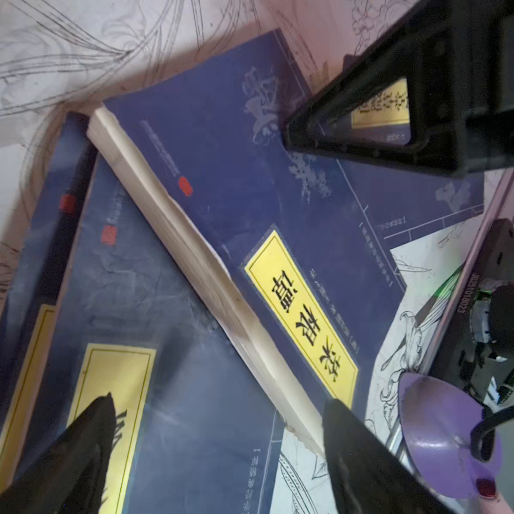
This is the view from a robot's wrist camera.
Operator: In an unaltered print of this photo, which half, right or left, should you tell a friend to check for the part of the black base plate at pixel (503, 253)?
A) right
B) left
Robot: A)
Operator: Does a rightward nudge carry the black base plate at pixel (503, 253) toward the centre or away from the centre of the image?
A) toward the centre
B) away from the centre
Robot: B)
